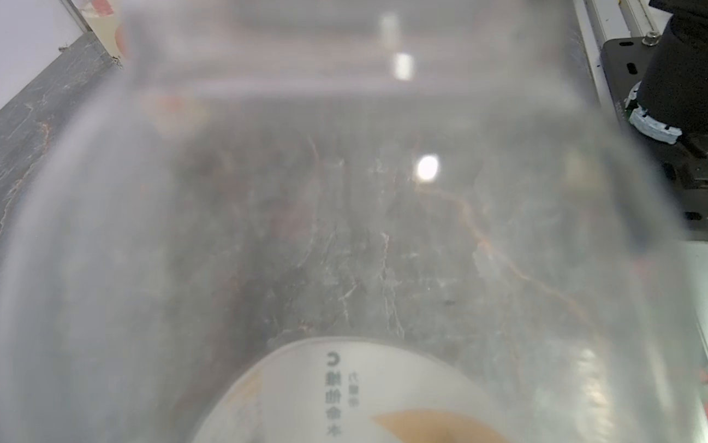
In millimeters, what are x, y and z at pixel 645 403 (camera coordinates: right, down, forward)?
(142, 83, 174)

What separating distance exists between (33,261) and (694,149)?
0.497 meters

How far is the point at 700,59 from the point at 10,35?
0.792 metres

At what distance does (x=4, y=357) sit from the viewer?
0.257 m

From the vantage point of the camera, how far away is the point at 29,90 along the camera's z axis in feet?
1.706

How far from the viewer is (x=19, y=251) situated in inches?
12.72

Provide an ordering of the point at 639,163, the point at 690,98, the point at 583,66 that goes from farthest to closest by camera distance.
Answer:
the point at 583,66 → the point at 639,163 → the point at 690,98

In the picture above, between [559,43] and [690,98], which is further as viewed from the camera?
[559,43]

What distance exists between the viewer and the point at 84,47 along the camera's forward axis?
57.9cm

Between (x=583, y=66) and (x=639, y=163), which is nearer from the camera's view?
(x=639, y=163)

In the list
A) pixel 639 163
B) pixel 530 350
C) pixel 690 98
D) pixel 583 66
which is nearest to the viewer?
pixel 530 350

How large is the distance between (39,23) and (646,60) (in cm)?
80.4

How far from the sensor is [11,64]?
1.818 ft

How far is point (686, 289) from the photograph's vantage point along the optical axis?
203 mm

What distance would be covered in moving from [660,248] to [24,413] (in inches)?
15.91

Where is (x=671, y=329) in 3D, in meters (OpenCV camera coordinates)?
(0.169, 0.054, 0.192)

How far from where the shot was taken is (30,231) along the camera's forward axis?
0.336 m

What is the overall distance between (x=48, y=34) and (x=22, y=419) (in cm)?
61.4

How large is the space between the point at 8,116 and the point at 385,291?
556 mm

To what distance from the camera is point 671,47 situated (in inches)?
8.58

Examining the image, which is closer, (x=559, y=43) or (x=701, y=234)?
(x=701, y=234)

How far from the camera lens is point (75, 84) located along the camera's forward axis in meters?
0.505

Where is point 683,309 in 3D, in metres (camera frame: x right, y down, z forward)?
(0.179, 0.045, 0.197)
